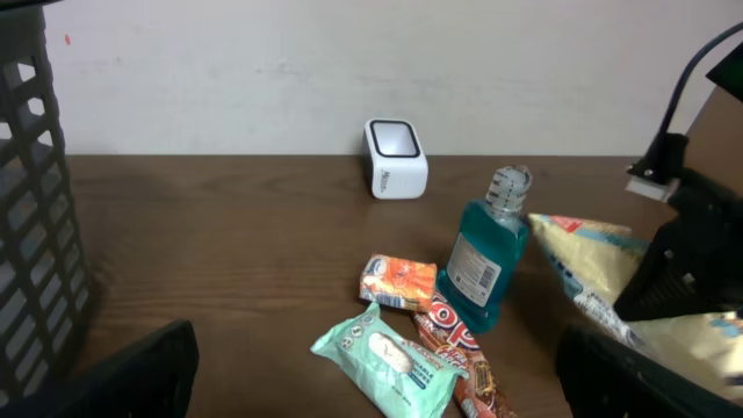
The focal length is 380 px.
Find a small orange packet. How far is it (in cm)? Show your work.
Position in the image: (398, 280)
Opposite edges: (361, 276), (433, 289)
Span in pixels = sqrt((433 - 361)**2 + (289 - 276)**2) = 73 px
Real span ~ 7.3 cm
Distance = focal length * real span / span in pixels = 380 * 7.3 / 73 = 38.0 cm
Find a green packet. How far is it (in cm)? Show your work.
Position in the image: (406, 379)
Opposite edges: (366, 394), (407, 340)
Span in pixels = sqrt((407 - 366)**2 + (394 - 340)**2) = 68 px
Real span ~ 5.6 cm
Distance = focal length * real span / span in pixels = 380 * 5.6 / 68 = 31.3 cm
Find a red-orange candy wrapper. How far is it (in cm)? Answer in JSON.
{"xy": [445, 334], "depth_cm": 36.9}
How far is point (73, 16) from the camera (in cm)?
48.1
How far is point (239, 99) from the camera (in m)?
0.591
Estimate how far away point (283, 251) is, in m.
0.460
